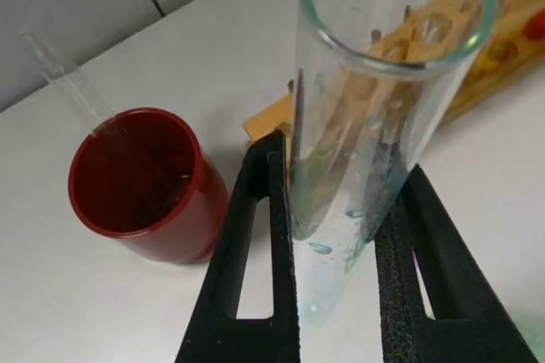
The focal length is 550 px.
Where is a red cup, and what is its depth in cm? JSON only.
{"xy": [146, 189], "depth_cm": 38.7}
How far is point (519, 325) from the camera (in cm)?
33.0
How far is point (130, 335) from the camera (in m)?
0.372
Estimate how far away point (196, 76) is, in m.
0.444
